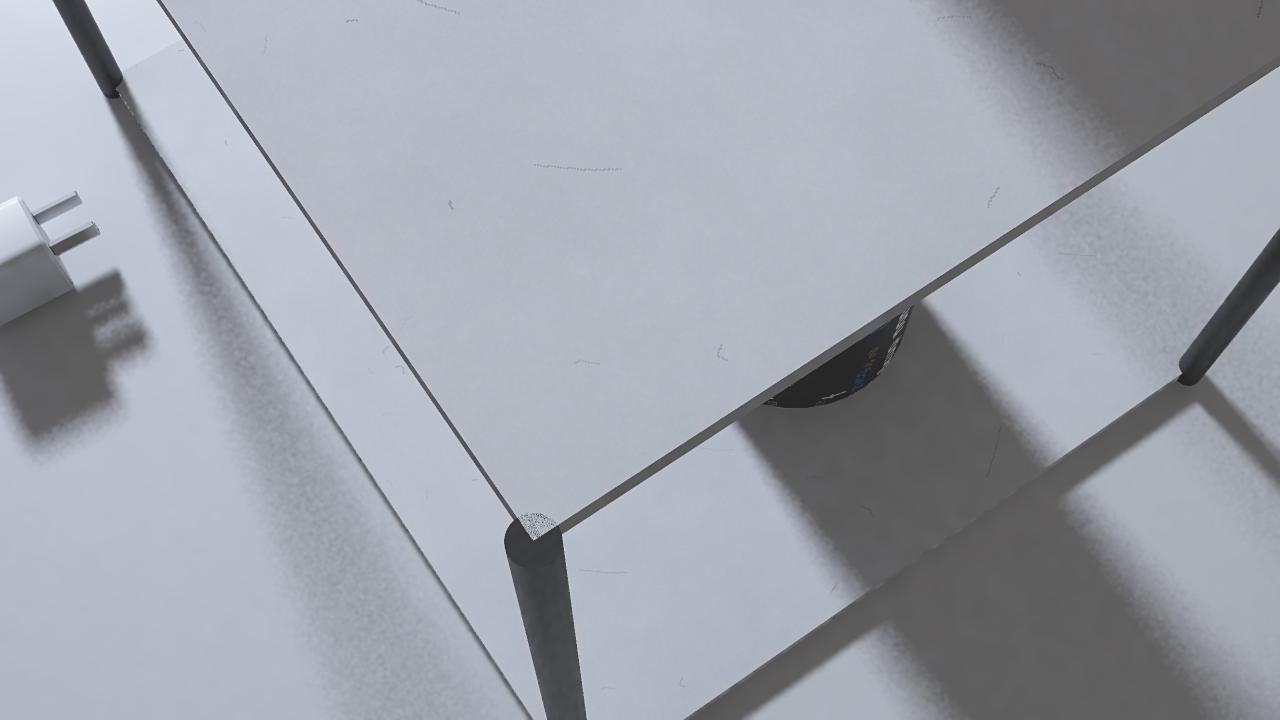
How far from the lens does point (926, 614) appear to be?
0.514 metres

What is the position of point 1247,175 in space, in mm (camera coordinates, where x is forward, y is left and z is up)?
(572, -204, 62)

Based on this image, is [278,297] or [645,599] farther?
[278,297]

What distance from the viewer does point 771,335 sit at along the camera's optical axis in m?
0.273

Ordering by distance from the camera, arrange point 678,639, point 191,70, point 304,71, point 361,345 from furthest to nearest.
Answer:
point 191,70
point 361,345
point 678,639
point 304,71

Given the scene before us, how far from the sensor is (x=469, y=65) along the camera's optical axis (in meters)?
0.292

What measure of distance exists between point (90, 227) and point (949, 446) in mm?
277

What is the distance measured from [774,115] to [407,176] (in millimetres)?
63

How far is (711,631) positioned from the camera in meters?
0.506

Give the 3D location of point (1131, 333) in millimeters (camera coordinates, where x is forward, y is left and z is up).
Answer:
(543, -156, 8)

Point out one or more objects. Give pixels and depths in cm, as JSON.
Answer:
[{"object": "plug", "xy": [35, 255], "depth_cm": 52.6}]

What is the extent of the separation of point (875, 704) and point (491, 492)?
13.1 cm

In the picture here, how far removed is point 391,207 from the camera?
28.2 centimetres

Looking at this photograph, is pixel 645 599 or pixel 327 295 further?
pixel 327 295

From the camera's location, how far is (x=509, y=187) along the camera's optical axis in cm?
28.3

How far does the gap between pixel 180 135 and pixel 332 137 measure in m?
0.304

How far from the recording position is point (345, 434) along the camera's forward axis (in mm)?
529

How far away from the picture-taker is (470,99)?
290mm
